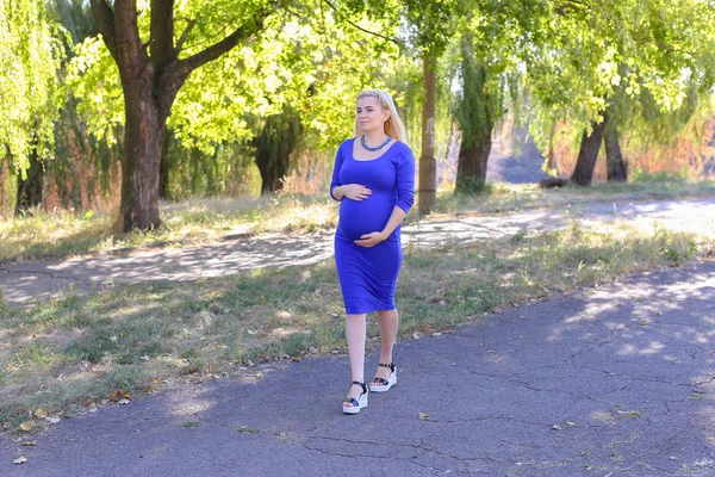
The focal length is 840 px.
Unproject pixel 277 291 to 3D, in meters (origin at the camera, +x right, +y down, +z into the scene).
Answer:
(-0.87, 0.57, 9.07)

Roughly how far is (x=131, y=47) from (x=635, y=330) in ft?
31.7

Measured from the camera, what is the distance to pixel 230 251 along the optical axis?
42.6 ft

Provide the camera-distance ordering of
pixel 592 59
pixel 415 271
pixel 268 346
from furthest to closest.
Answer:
pixel 592 59
pixel 415 271
pixel 268 346

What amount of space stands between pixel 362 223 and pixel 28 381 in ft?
8.68

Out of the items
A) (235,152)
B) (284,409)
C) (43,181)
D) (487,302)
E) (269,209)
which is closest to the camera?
(284,409)

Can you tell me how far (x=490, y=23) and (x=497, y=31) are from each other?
0.60 feet

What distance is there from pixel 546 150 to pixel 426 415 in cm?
2585

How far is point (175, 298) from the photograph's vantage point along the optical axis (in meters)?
8.79

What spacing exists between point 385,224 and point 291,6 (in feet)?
31.9

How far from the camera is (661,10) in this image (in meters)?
13.0

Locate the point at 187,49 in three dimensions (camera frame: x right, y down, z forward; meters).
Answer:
(-3.34, -3.72, 16.58)

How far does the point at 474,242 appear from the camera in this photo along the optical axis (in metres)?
12.6

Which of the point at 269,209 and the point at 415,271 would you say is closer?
the point at 415,271

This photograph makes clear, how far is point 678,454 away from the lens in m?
4.43

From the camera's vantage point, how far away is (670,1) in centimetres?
1350

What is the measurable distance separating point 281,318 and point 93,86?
1031 cm

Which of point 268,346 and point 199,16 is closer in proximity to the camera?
point 268,346

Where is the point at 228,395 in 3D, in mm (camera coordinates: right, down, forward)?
(-875, 1060, 5695)

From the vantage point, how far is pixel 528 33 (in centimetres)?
1367

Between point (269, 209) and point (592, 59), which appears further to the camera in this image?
point (269, 209)

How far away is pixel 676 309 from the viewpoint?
8.21 metres

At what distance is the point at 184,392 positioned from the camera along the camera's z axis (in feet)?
18.9
